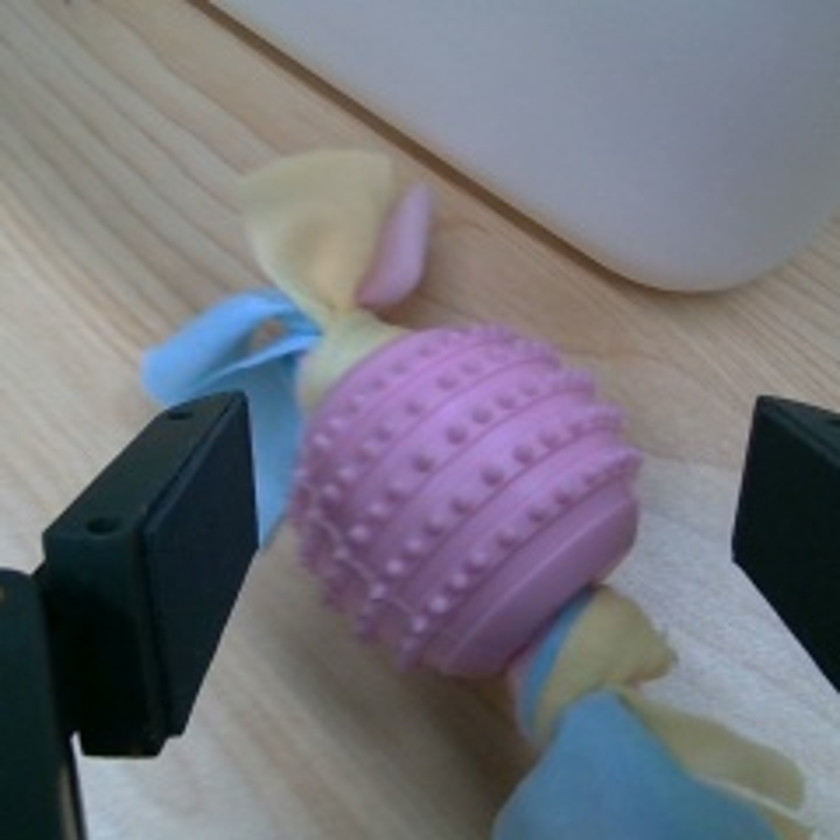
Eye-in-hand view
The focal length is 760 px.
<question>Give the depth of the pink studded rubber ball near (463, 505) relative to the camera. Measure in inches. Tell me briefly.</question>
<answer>The depth of the pink studded rubber ball near (463, 505) is 4 inches.</answer>
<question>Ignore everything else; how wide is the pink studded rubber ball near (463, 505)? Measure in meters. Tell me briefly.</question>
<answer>The real-world width of the pink studded rubber ball near (463, 505) is close to 0.04 meters.</answer>
